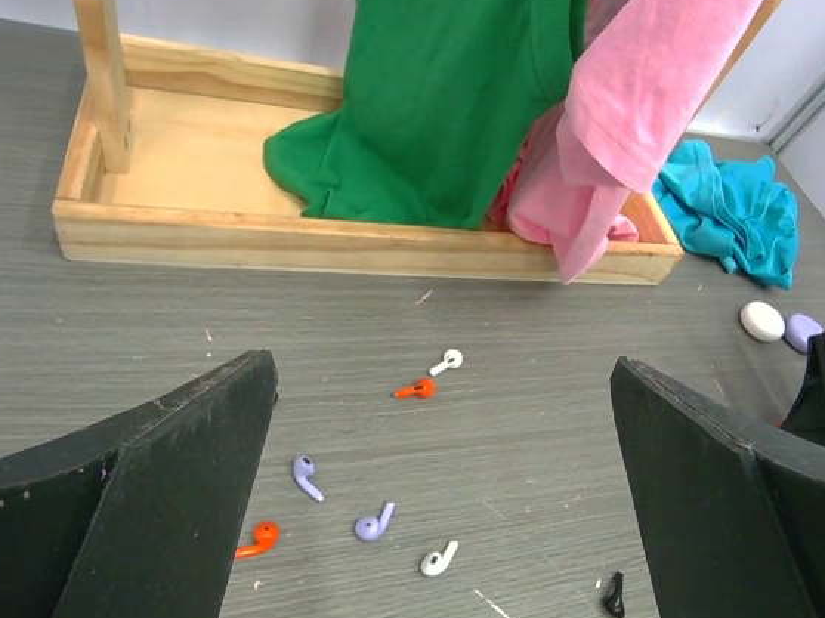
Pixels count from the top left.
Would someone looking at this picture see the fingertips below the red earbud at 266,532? no
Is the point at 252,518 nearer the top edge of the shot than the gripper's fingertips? no
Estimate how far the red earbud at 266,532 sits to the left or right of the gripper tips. left by 4 in
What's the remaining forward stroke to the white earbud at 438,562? approximately 1 in
